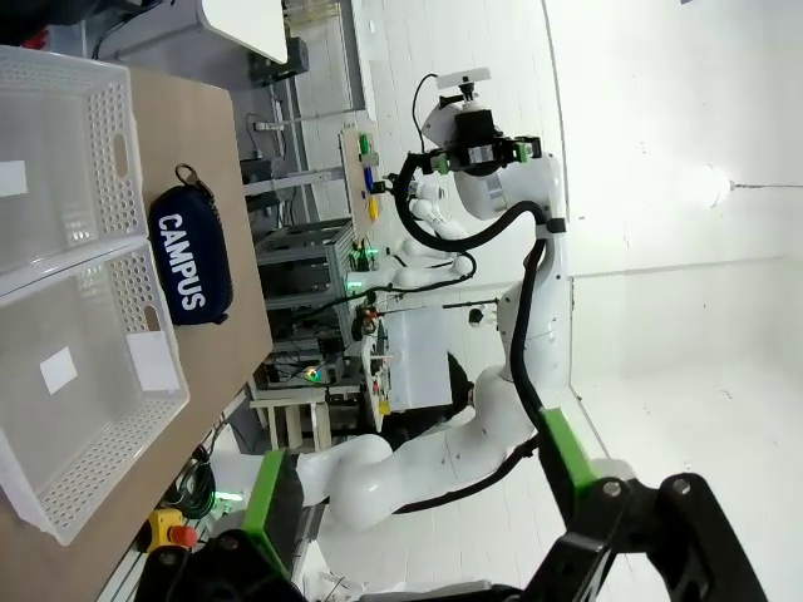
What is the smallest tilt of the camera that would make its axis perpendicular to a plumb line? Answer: 5°.
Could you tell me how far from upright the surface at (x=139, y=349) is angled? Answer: 6°.
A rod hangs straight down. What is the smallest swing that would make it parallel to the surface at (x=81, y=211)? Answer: 88°.
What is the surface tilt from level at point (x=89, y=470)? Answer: 85°.
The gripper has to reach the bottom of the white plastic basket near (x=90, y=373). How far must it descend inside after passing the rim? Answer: 70 millimeters.
